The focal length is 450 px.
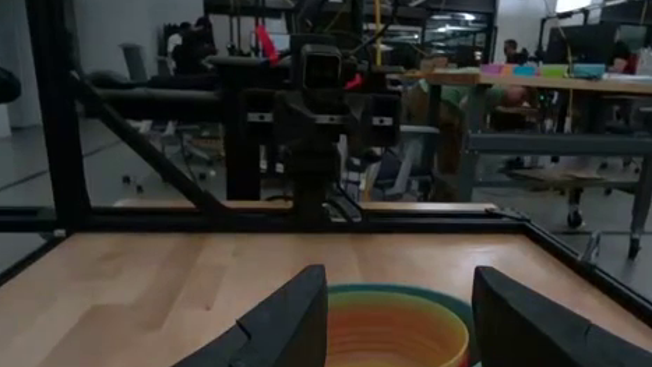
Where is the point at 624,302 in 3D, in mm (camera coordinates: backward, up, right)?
(-508, -141, 357)

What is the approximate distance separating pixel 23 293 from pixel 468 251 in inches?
22.84

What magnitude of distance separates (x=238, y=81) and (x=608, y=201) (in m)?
3.48

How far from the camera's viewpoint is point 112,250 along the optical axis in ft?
2.10

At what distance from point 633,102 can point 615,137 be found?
0.48 m

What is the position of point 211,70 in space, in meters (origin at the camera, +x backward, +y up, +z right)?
(-1.023, 0.248, -0.250)

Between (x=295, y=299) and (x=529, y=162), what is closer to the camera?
(x=295, y=299)

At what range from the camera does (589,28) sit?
333.0 centimetres

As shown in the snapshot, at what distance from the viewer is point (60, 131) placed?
2.188 ft

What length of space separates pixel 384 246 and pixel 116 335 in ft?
1.26

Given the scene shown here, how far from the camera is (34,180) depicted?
11.888 feet

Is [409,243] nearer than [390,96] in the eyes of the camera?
No

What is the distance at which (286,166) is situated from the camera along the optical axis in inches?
27.93

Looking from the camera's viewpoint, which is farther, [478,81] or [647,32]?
[647,32]

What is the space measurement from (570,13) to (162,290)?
207.13 inches

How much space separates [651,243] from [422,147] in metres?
1.62

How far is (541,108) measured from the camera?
2570 mm

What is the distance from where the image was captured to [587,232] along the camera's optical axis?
279.7 centimetres

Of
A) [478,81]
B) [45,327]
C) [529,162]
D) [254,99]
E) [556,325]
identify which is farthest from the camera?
[529,162]

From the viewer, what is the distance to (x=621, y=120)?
102.08 inches

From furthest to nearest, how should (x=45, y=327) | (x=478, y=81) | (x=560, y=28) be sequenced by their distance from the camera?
(x=560, y=28), (x=478, y=81), (x=45, y=327)

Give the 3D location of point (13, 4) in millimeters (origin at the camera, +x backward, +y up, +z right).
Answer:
(-5032, 1880, -3295)

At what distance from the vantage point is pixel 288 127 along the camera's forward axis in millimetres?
517
